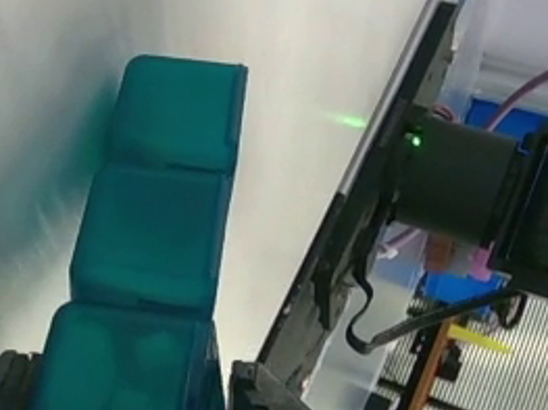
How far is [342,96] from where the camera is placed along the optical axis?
34.8 centimetres

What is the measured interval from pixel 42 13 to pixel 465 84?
2.131 feet

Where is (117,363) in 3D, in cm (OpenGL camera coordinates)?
(-2.5, -2.5, -12.7)

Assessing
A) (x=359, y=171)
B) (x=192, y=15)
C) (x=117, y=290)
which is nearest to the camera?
(x=117, y=290)

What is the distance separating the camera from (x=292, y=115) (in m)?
0.29

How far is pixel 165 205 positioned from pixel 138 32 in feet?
0.14

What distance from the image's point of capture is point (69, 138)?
15.0 cm

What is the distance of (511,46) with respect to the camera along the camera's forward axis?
0.82m

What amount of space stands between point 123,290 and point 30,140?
0.03 meters

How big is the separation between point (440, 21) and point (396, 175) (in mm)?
107

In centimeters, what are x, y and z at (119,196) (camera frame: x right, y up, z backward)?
(-2.7, 0.1, -14.2)

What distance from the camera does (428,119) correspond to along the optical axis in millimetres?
464

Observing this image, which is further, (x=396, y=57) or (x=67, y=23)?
(x=396, y=57)

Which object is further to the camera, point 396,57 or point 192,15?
point 396,57

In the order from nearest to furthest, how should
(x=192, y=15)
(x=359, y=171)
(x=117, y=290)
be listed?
(x=117, y=290)
(x=192, y=15)
(x=359, y=171)

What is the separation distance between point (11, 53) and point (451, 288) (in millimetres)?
966

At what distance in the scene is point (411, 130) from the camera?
45.9 centimetres

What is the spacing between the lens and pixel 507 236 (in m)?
0.44

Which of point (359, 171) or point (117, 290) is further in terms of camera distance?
point (359, 171)

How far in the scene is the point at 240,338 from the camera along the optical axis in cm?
31.8

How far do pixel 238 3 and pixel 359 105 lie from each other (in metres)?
0.18

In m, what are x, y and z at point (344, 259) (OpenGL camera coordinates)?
(0.035, -0.028, -0.427)

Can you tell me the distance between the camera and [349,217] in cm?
42.6
